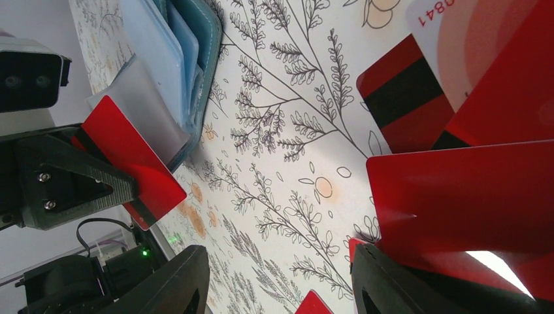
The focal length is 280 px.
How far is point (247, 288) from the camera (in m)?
0.21
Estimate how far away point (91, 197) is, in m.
0.21
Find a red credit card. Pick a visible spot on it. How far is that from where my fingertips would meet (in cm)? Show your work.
Where the fingertips would meet: at (283, 259), depth ≈ 9.5 cm
Red credit card: at (108, 137), depth ≈ 19.0 cm
Forward = object depth - fingertip depth = 19.0 - 9.5 = 9.5 cm
Right of the fingertips ≈ -11.8 cm
Down from the fingertips ≈ -4.9 cm
Straight-line distance = sqrt(forward^2 + right^2 + down^2) = sqrt(9.5^2 + (-11.8)^2 + (-4.9)^2) = 15.9 cm
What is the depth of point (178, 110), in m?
0.17
